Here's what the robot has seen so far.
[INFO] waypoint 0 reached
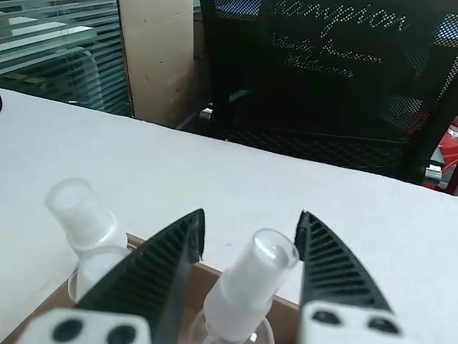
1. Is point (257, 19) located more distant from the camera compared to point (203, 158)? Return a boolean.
true
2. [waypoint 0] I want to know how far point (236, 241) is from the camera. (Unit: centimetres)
Close to 33.7 cm.
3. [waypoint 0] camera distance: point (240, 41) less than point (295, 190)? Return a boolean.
false
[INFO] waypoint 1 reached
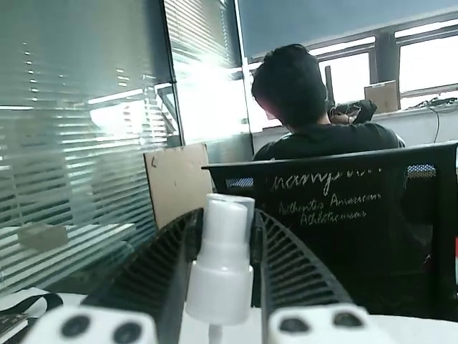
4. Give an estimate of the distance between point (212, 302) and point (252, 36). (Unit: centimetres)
Roughly 236.2 cm in a straight line.
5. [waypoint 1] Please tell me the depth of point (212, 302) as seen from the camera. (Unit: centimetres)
Maybe 12.5 cm.
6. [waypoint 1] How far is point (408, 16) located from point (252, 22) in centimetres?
Just about 97.9 cm.
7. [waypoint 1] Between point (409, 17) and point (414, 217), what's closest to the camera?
Point (414, 217) is closer to the camera.
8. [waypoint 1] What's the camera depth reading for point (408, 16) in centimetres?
Approximately 198.2 cm.
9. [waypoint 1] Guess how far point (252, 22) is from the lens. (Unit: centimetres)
It's roughly 224.8 cm from the lens.
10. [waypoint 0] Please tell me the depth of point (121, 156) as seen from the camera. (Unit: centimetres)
I'd estimate 44.3 cm.
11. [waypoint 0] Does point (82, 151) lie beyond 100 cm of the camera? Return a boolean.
false
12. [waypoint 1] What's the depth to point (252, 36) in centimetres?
226.1 cm or so.
